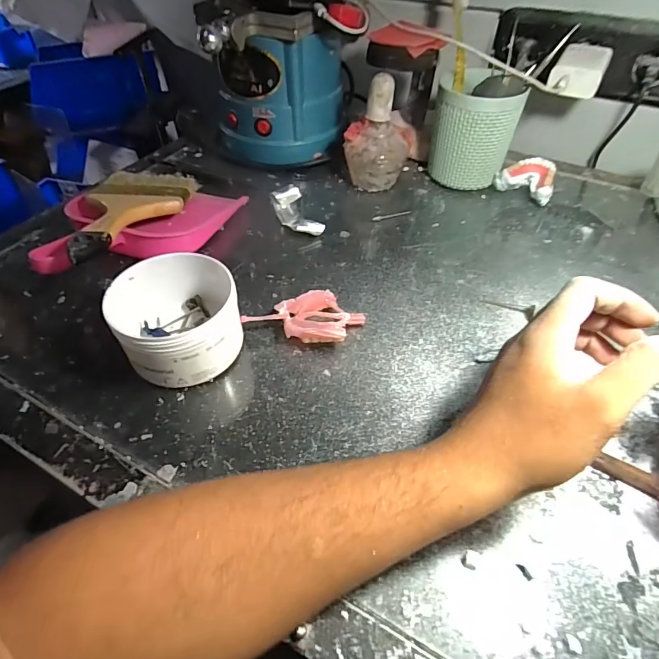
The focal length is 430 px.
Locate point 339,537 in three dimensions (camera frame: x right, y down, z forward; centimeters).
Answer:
(0.5, 9.7, 20.1)

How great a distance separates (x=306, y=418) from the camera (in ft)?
1.03

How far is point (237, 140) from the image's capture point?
57.5 centimetres

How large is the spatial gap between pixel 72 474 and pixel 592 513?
33.8 cm

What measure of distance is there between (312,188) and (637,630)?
489 mm

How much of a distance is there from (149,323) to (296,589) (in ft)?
0.83

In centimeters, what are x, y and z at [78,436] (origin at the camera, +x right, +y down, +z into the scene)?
(-17.9, 7.6, 30.5)

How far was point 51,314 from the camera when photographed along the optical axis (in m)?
0.38

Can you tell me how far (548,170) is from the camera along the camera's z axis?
20.11 inches

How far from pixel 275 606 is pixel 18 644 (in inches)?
3.98

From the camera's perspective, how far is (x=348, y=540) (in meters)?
0.20

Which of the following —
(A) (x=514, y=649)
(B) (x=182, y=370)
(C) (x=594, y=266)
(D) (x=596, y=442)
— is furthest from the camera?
(C) (x=594, y=266)

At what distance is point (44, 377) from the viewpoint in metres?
0.34

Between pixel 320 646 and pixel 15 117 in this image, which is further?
pixel 15 117

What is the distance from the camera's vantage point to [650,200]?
1.730 ft

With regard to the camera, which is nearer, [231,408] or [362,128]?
[231,408]

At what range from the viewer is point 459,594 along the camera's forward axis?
238 millimetres

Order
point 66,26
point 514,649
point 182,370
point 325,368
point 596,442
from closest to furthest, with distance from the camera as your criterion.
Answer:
point 596,442
point 514,649
point 182,370
point 325,368
point 66,26

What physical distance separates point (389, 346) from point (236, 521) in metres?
0.20

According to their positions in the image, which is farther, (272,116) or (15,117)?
(15,117)

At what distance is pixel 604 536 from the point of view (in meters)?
0.26

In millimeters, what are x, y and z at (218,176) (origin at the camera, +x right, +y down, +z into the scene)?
(-141, -195, 545)

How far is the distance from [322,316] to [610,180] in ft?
1.53
